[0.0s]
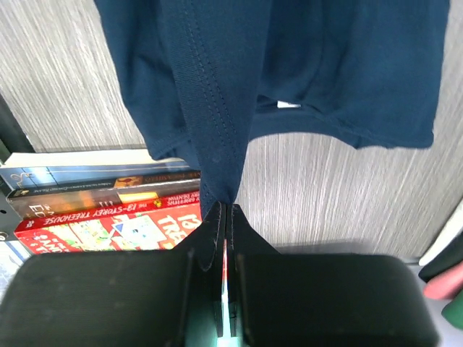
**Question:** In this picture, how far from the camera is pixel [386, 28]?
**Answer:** 203 mm

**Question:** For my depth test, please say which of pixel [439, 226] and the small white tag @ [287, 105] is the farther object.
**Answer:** pixel [439, 226]

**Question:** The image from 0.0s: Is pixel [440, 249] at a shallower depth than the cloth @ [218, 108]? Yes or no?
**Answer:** no

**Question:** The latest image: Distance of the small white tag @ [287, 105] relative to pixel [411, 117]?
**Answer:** 99 mm

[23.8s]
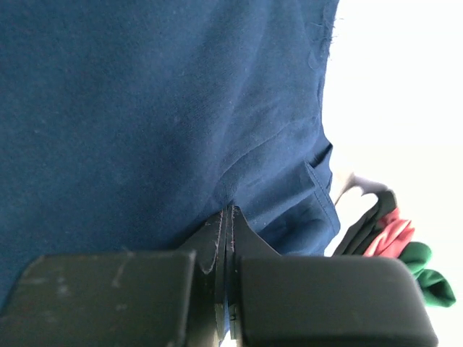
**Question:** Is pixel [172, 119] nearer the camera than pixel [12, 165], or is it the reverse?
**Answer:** pixel [12, 165]

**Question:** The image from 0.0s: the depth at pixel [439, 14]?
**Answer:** 202 mm

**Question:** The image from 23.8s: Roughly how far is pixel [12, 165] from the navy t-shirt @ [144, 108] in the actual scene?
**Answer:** 42 mm

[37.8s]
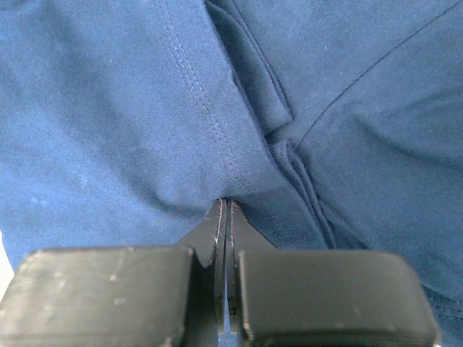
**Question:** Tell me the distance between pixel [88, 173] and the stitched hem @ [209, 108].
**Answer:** 79 mm

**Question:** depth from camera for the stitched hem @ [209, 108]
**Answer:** 123 mm

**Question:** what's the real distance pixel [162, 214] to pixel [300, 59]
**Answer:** 100 mm

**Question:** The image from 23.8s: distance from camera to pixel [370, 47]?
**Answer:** 207 mm

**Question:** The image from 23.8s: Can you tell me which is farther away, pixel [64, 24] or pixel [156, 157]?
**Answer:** pixel [156, 157]

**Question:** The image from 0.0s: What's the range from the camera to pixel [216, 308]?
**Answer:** 67 mm

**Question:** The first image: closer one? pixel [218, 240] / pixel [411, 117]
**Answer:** pixel [218, 240]

